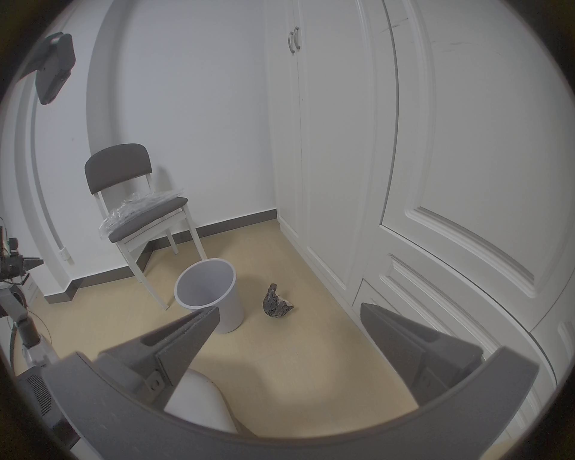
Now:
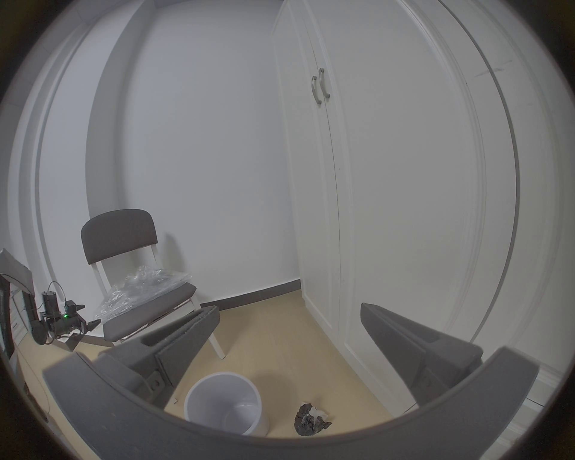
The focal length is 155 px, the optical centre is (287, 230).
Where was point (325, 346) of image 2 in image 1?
[293, 256]
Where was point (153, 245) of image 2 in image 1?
[148, 174]
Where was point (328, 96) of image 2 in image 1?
[299, 47]
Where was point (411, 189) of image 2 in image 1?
[340, 107]
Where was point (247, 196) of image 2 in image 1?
[232, 130]
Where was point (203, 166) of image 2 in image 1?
[192, 105]
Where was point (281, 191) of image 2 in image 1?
[262, 127]
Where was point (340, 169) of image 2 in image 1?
[303, 101]
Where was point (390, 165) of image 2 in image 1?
[329, 93]
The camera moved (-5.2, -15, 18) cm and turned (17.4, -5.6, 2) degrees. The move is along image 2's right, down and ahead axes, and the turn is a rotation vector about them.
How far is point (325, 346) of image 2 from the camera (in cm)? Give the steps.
In image 1: (293, 256)
Lens distortion: too large to triangulate
Estimated depth ~ 65.4 cm
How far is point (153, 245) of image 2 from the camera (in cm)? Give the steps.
In image 1: (148, 174)
Lens distortion: too large to triangulate
Estimated depth ~ 67.3 cm
